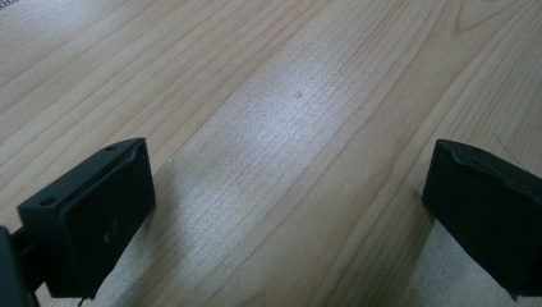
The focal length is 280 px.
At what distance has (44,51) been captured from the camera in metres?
0.121

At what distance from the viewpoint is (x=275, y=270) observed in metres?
0.089

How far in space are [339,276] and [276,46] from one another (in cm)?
9.7

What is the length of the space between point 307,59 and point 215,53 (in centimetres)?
4.1

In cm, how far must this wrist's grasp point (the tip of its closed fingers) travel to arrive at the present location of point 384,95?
4.6

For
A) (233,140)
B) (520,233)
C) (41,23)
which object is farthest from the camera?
(41,23)

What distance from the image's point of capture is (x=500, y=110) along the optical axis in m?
0.113

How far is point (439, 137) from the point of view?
0.108 m

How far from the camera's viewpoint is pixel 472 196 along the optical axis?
70 millimetres

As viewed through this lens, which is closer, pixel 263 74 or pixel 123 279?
pixel 123 279

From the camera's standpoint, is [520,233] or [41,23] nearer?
[520,233]

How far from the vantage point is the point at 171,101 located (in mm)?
113

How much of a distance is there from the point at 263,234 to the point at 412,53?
4.05 inches

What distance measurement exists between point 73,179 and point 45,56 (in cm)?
9.4

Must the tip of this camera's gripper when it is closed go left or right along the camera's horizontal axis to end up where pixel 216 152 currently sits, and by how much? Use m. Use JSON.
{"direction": "left", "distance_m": 0.030}

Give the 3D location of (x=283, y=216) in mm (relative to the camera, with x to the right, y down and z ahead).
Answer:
(4, 22, 96)

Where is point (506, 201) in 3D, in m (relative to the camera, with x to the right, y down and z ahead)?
(0.053, 0.011, 0.061)

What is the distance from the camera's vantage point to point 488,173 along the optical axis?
6.5 cm

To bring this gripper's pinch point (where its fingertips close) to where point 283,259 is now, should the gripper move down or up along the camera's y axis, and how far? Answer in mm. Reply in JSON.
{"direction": "down", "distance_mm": 32}

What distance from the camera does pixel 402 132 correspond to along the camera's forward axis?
10.9cm

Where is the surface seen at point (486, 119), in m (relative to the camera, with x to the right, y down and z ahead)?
(0.087, -0.014, 0.112)

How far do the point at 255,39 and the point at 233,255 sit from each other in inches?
3.64

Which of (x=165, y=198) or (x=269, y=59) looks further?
(x=269, y=59)

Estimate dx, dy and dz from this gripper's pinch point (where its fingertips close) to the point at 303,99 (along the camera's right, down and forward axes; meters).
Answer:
(0.004, -0.024, 0.003)

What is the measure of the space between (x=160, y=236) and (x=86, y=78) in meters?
0.076

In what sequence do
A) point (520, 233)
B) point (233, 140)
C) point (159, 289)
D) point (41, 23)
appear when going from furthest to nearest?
point (41, 23)
point (233, 140)
point (159, 289)
point (520, 233)

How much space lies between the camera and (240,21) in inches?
5.12
